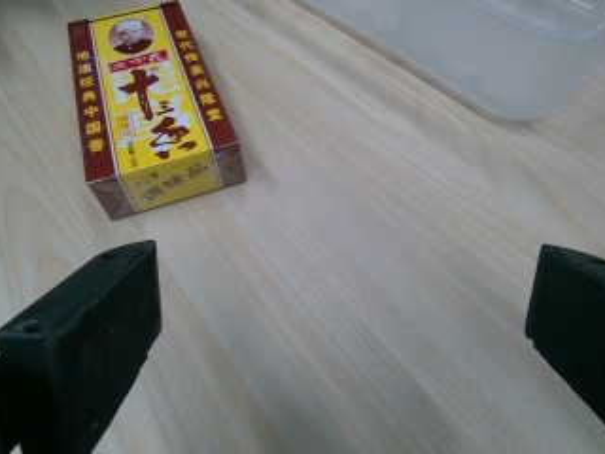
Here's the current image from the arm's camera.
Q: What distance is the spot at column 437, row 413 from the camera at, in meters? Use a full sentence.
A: Along the camera's viewing axis, the spot at column 437, row 413 is 0.126 meters out.
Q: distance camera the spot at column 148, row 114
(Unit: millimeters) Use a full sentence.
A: The spot at column 148, row 114 has a depth from the camera of 170 millimeters.
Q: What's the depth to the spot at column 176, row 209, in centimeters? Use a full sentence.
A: Seen from the camera, the spot at column 176, row 209 lies at a depth of 17.2 centimeters.
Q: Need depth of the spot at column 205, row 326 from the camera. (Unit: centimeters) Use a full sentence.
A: The z-distance from the camera to the spot at column 205, row 326 is 14.2 centimeters.
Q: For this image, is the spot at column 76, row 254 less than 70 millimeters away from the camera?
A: No
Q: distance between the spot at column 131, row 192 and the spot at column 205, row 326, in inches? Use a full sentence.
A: The distance from the spot at column 131, row 192 to the spot at column 205, row 326 is 2.4 inches.
